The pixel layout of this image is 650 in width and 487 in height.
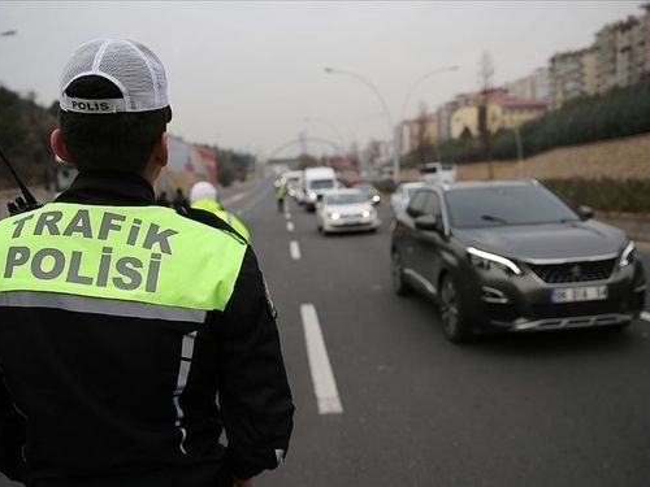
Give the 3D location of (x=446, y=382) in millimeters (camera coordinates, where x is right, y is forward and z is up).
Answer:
(975, 4883, -1117)

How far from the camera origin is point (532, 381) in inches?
188

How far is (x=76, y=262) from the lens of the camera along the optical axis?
1353 mm

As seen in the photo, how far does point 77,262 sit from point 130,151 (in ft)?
0.95

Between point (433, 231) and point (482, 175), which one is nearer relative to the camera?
point (433, 231)

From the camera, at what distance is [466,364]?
17.5ft

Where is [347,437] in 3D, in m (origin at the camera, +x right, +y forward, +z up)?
(0.15, 3.94, -1.25)

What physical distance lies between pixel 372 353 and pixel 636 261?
259 centimetres

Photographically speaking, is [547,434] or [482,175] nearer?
[547,434]

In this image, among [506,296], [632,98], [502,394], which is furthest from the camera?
[632,98]

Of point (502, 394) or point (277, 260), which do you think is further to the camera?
point (277, 260)

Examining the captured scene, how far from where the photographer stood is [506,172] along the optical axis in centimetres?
5187

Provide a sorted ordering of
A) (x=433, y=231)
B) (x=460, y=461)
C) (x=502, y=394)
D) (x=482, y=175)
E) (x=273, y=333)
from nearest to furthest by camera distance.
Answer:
(x=273, y=333), (x=460, y=461), (x=502, y=394), (x=433, y=231), (x=482, y=175)

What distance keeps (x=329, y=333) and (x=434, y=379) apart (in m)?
2.03

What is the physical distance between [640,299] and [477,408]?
89.6 inches

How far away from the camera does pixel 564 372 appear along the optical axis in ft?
16.3

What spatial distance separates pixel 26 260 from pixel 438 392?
380 cm

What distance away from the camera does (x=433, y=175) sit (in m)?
49.7

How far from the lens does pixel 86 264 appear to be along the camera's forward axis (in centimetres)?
135

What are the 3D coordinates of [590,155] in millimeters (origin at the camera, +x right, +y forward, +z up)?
(16548, 37836, 5500)

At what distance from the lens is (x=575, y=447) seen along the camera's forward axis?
360 cm

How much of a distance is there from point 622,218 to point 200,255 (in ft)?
50.4

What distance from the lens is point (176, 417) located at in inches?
55.3
